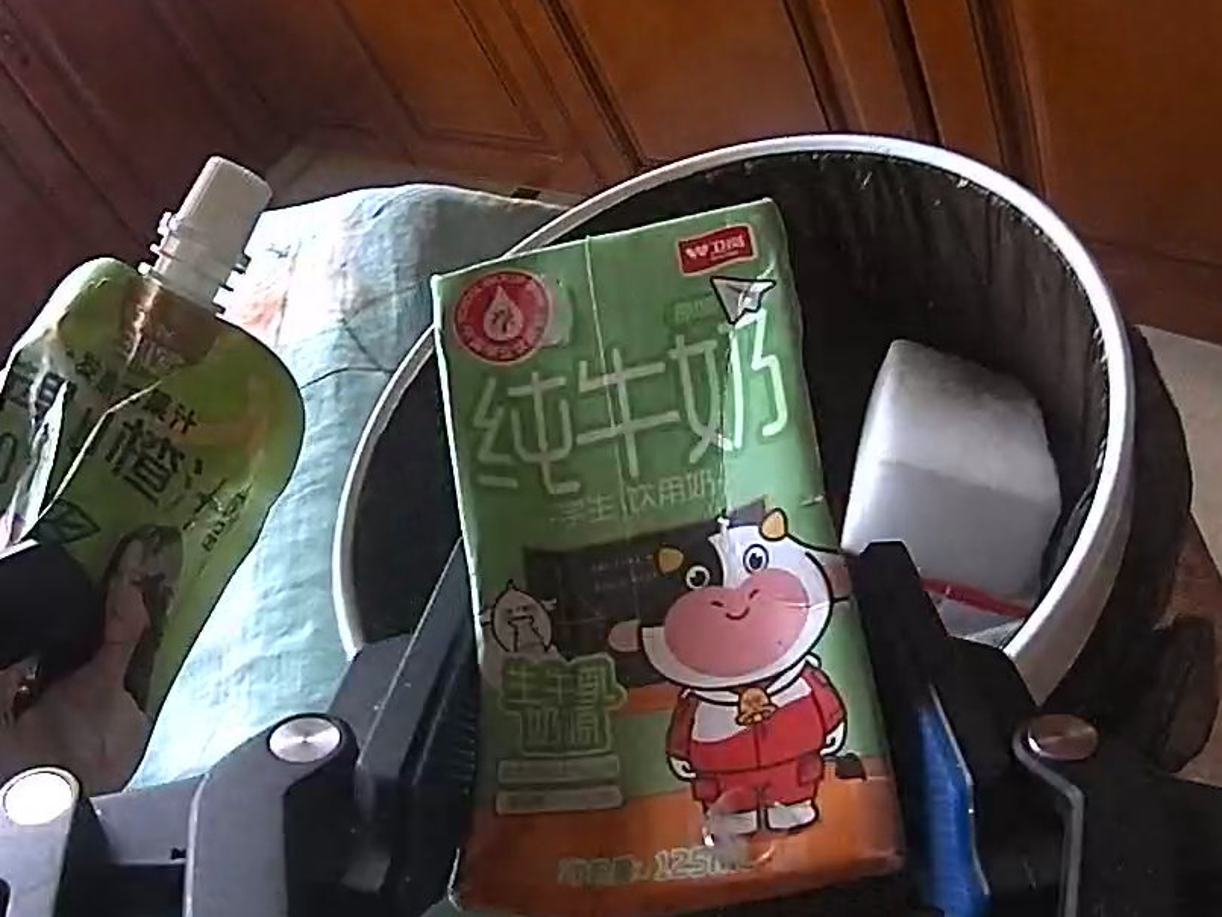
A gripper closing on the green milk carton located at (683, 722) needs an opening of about 0.040 meters.
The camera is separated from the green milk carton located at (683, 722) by 0.090 meters.
